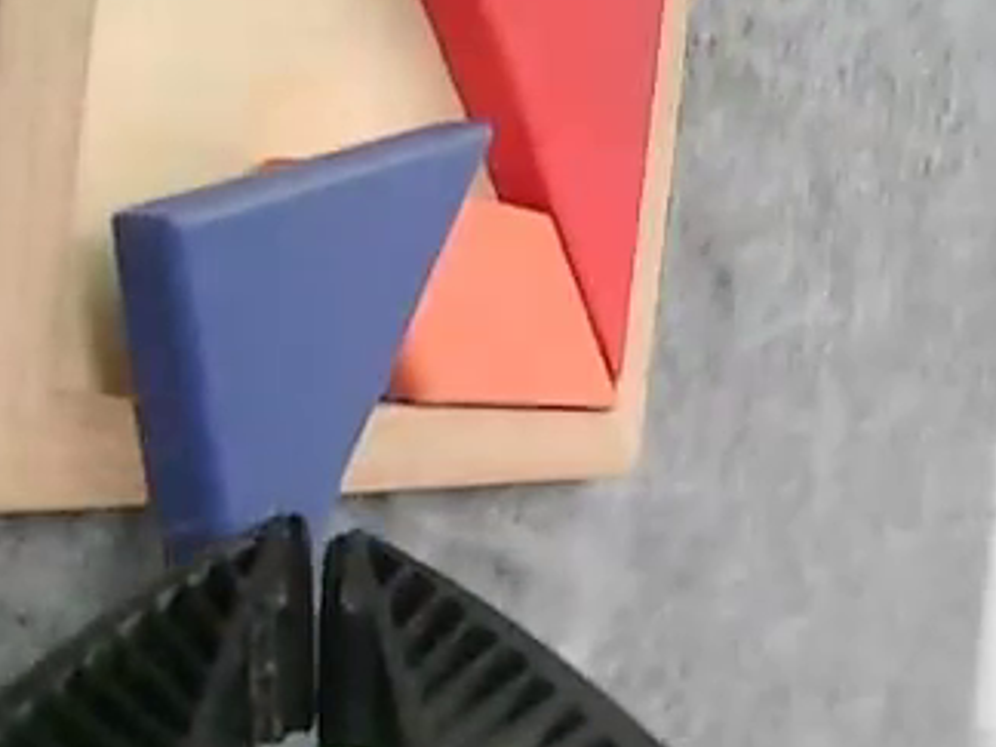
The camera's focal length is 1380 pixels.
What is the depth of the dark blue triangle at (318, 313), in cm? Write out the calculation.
Real span ~ 3.3 cm
Opposite edges: (293, 160), (344, 473)
Span in the image = sqrt((344 - 293)**2 + (473 - 160)**2) = 317 px
Depth = focal length * real span / span in the image = 1380 * 3.3 / 317 = 14.4 cm
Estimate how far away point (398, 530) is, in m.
0.17
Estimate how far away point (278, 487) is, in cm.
13.6
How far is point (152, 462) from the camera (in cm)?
12.9
